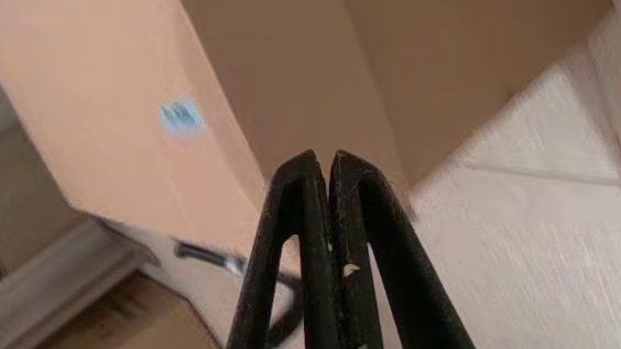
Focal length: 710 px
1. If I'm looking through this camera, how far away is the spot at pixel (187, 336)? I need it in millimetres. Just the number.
1135
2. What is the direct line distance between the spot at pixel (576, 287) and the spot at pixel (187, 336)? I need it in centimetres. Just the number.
85.4
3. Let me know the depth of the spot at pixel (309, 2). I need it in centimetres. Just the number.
21.0
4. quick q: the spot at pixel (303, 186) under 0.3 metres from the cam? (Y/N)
Y
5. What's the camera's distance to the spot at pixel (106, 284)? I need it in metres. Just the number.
1.340
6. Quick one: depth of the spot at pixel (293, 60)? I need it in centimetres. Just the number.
20.8
